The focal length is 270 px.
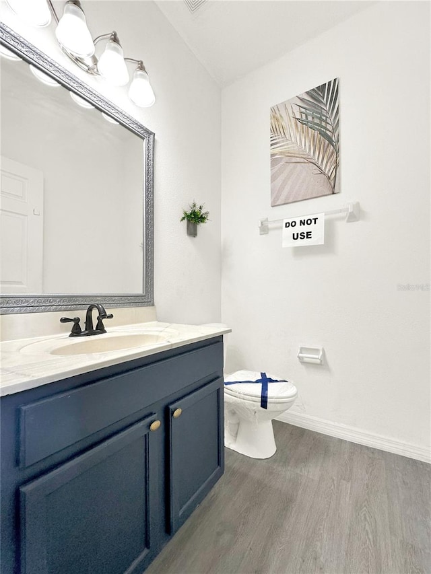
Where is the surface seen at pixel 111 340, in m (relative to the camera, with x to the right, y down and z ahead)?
(-0.46, 0.24, 1.17)

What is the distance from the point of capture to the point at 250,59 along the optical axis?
2062 mm

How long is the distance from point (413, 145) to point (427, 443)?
1727 millimetres

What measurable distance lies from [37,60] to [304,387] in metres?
2.29

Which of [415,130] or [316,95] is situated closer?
[415,130]

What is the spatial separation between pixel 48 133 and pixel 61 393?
3.61ft

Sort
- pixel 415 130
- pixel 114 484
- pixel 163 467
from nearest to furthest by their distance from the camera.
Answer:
pixel 114 484 < pixel 163 467 < pixel 415 130

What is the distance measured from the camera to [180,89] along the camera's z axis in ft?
6.19

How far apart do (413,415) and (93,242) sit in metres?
2.03

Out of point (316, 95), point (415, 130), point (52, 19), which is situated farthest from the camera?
point (316, 95)

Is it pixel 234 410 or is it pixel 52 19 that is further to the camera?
pixel 234 410

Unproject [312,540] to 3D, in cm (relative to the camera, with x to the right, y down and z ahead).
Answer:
(38, 99, 104)

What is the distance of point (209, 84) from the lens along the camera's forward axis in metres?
2.20

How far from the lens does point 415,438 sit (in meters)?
1.56

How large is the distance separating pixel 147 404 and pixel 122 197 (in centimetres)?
110

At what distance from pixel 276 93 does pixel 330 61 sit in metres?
0.39

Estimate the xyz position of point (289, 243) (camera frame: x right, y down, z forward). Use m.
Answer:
(0.52, -0.31, 1.88)

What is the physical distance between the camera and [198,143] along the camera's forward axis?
81.1 inches

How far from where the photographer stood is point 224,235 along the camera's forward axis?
233 cm

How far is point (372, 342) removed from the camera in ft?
5.53

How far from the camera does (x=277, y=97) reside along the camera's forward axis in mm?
2047

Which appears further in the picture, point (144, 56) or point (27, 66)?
point (144, 56)

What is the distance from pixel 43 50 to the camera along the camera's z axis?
110 cm
